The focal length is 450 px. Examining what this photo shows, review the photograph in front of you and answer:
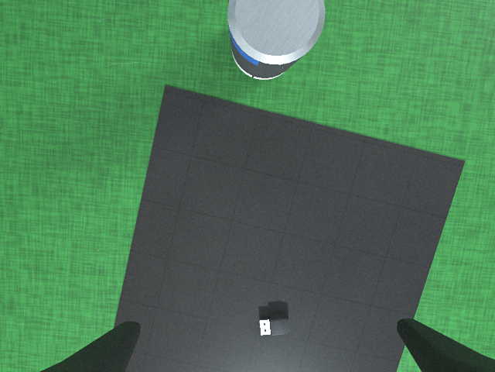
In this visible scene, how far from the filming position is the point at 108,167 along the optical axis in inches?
15.21

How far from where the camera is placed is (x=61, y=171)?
1.266 feet

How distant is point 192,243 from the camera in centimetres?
39.8

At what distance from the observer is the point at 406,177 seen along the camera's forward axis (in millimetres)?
391

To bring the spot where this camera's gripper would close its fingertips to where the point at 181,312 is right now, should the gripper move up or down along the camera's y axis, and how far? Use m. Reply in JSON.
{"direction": "down", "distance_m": 0.060}

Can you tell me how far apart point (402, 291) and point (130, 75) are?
12.03 inches

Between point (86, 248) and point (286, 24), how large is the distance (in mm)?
267

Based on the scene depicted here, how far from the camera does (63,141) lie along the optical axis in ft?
1.25

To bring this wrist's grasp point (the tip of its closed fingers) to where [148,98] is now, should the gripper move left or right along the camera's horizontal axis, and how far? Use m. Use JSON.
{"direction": "left", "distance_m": 0.092}

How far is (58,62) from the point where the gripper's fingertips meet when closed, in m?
0.30

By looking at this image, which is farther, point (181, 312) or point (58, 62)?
point (181, 312)

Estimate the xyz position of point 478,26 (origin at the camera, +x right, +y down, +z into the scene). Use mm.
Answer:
(191, -132, 372)

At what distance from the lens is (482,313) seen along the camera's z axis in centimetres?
41.5

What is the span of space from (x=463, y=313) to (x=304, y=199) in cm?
18.4

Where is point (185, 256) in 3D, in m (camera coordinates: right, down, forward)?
(-0.055, 0.063, 0.400)

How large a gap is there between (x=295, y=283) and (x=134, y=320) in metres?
0.15

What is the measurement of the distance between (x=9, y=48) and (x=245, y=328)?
0.31 meters

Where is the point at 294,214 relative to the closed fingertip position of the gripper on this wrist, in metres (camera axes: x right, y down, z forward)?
(0.033, -0.029, 0.222)

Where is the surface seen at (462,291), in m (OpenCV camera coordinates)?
(0.197, 0.096, 0.411)

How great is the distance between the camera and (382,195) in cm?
39.4

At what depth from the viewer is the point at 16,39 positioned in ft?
1.21

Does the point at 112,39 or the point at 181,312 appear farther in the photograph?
the point at 181,312

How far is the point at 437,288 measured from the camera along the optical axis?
16.14 inches

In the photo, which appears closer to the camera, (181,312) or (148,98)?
(148,98)

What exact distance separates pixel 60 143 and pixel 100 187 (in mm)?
50
